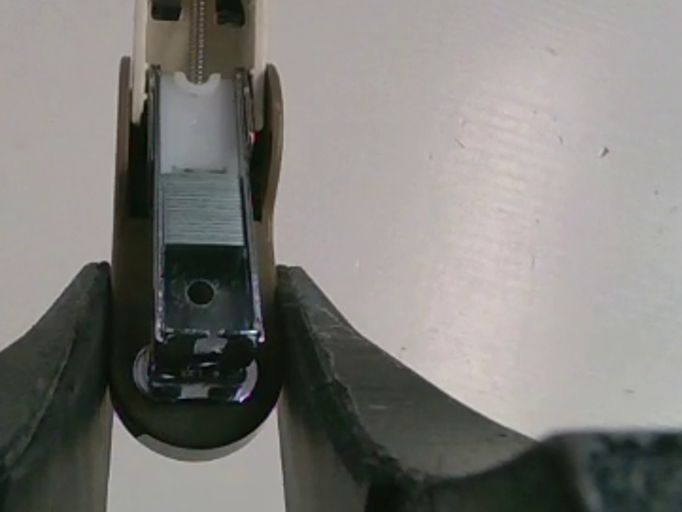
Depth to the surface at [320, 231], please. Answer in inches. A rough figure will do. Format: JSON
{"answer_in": 12}
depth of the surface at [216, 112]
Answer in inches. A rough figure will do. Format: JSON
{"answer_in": 5}
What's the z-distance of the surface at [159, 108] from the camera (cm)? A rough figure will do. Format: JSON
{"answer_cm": 13}
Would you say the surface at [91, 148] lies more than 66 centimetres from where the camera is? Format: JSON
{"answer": false}
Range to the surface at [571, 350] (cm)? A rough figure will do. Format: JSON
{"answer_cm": 34}
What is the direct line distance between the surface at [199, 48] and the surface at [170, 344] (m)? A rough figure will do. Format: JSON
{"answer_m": 0.05}
